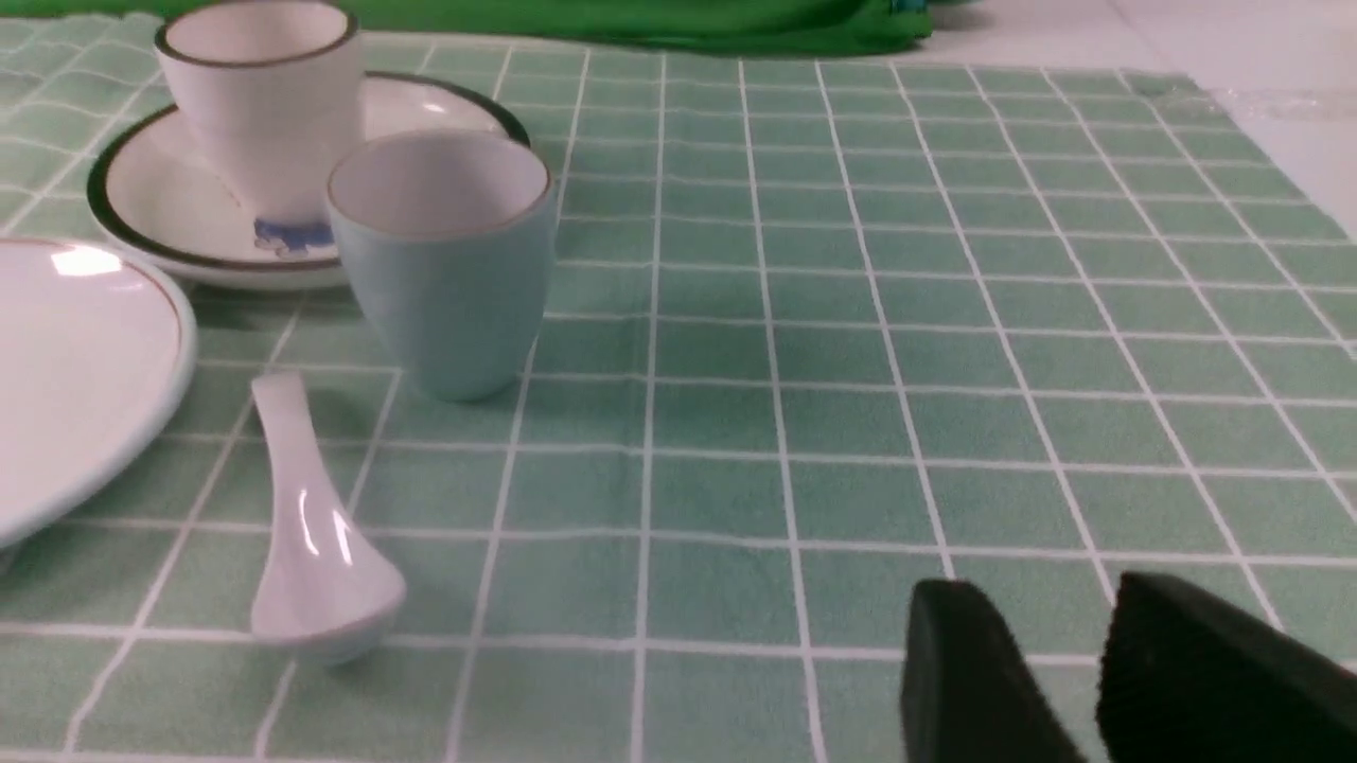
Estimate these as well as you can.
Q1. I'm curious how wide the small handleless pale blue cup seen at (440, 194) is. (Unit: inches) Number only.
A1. 2.7

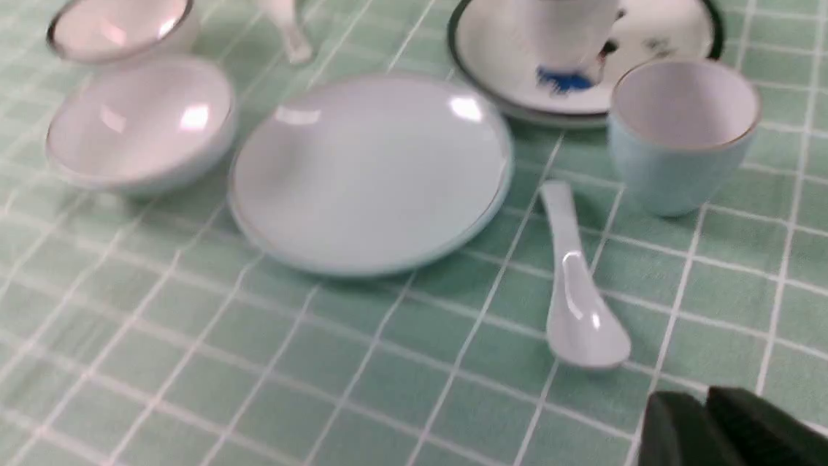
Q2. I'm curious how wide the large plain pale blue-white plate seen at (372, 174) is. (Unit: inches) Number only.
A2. 7.1

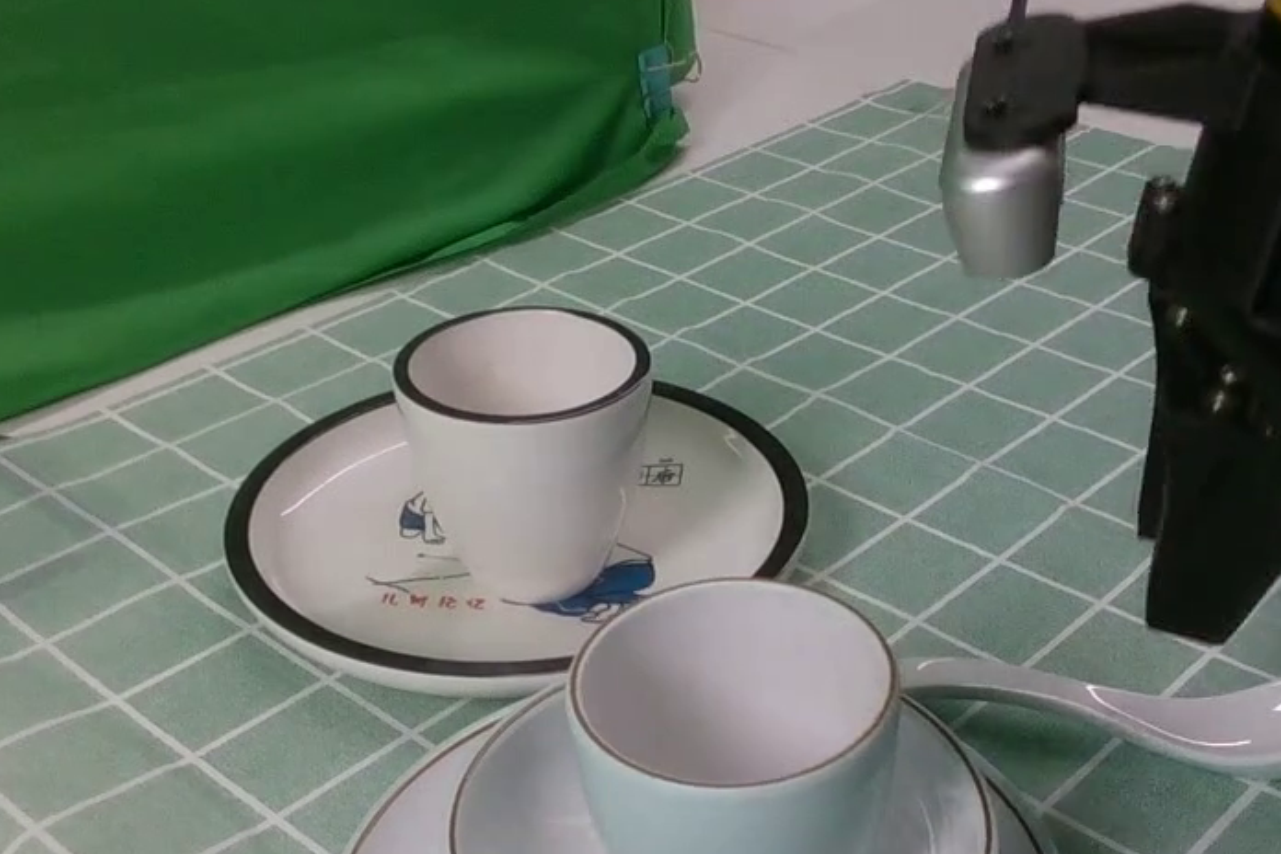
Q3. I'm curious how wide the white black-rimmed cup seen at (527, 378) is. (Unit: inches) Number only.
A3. 2.7

